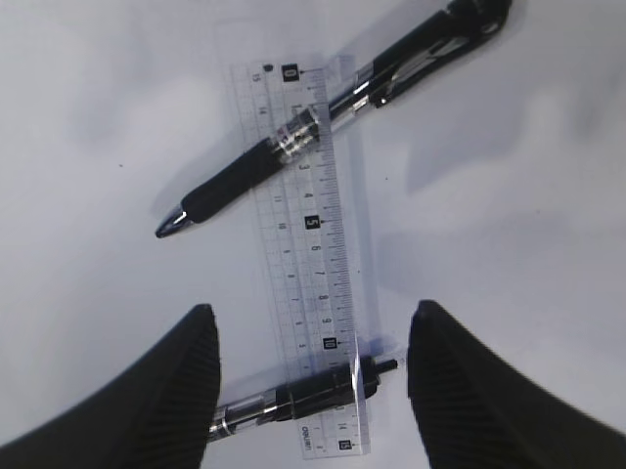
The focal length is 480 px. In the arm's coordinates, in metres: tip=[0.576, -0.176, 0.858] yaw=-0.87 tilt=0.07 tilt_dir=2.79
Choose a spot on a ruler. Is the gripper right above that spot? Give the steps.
Ruler: at (298, 204)
Going straight down, the gripper lands at: (316, 224)
Offset right in the picture ≈ -0.006 m
Offset up in the picture ≈ 0.007 m
Picture right, in the arm's axes = (cos(yaw), sin(yaw)) = (cos(-0.87), sin(-0.87)) = (0.645, -0.764)
Picture up, in the arm's axes = (-sin(yaw), cos(yaw)) = (0.764, 0.645)
Move = offset right × picture right + offset up × picture up = -0.006 × (0.645, -0.764) + 0.007 × (0.764, 0.645) = (0.001, 0.009) m
Goal = tip + move = (0.576, -0.176) + (0.001, 0.009) = (0.577, -0.167) m
Distance to move = √(0.001² + 0.009²) = 0.009 m
Lined up (within 0.02 m)? 0.009 < 0.02, so yes
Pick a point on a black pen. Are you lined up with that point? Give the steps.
Black pen: at (462, 26)
Going straight down, the gripper lands at: (316, 224)
Offset right in the picture ≈ 0.043 m
Offset up in the picture ≈ 0.063 m
Picture right, in the arm's axes = (cos(yaw), sin(yaw)) = (cos(-0.87), sin(-0.87)) = (0.645, -0.764)
Picture up, in the arm's axes = (-sin(yaw), cos(yaw)) = (0.764, 0.645)
Move = offset right × picture right + offset up × picture up = 0.043 × (0.645, -0.764) + 0.063 × (0.764, 0.645) = (0.076, 0.008) m
Goal = tip + move = (0.576, -0.176) + (0.076, 0.008) = (0.652, -0.168) m
Distance to move = √(0.076² + 0.008²) = 0.076 m
Lined up (within 0.02 m)? 0.076 ≥ 0.02, so no
